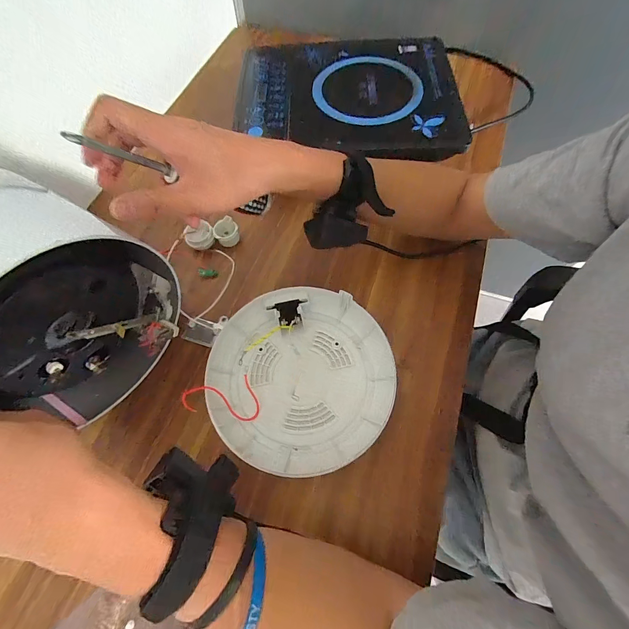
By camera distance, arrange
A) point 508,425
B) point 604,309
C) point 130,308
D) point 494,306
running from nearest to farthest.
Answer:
point 604,309 < point 130,308 < point 508,425 < point 494,306

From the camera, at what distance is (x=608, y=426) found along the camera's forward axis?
21.8cm

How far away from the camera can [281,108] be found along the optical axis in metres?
0.502

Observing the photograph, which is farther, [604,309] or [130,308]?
[130,308]

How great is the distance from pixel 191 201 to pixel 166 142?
4.5 centimetres

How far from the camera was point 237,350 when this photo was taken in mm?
392

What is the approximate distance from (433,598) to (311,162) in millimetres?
358

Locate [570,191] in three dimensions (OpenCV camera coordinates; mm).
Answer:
(212, -102, 266)

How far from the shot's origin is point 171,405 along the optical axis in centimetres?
38.5

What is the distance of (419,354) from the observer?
391mm

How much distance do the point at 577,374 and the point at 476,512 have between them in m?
0.263

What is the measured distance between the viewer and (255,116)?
1.620ft

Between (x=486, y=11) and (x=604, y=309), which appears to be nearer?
(x=604, y=309)

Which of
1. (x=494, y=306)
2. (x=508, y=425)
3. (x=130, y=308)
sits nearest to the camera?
(x=130, y=308)

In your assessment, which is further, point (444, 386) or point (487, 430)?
point (487, 430)

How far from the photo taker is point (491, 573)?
0.455m

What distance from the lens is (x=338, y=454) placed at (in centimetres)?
33.7

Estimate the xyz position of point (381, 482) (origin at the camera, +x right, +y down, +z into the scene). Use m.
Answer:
(0.068, 0.169, 0.323)

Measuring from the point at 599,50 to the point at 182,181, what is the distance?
0.901 m

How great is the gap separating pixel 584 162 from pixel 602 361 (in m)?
0.157

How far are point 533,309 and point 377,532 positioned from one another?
50.5 centimetres

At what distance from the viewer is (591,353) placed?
26.0 centimetres

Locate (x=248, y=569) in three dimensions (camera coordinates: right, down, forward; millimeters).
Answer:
(-45, 172, 217)
